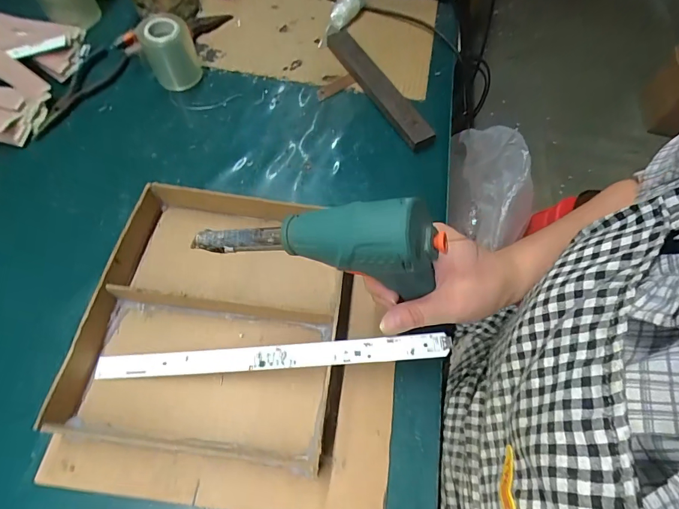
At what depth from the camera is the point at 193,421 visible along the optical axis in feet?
1.007

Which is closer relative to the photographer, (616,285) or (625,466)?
(625,466)

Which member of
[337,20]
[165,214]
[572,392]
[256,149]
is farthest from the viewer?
[337,20]

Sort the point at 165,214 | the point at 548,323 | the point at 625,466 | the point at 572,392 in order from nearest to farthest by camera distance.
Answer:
the point at 625,466 → the point at 572,392 → the point at 548,323 → the point at 165,214

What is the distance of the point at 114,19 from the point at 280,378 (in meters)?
0.561

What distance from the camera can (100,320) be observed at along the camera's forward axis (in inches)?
12.87

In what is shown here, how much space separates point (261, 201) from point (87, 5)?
1.463 feet

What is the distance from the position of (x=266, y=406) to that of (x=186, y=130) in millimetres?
336

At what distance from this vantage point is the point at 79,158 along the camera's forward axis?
0.430 metres

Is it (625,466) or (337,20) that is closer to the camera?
(625,466)

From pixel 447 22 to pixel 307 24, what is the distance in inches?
8.89

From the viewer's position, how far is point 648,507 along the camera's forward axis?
13.7 cm

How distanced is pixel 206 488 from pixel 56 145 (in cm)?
40.1

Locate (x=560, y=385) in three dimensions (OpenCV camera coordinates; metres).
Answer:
(0.110, 0.066, 0.194)

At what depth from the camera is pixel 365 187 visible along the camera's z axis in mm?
432

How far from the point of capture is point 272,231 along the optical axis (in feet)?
0.861

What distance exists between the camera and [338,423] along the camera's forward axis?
30.9cm

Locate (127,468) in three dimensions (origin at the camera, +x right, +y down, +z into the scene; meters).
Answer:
(-0.160, 0.161, 0.291)

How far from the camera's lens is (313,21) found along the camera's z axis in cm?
55.6

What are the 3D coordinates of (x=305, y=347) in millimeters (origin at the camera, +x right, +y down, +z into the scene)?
(-27, 73, 305)

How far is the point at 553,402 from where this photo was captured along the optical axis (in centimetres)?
19.3

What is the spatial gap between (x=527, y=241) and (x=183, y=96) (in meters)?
0.438

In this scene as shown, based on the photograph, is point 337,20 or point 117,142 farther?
point 337,20
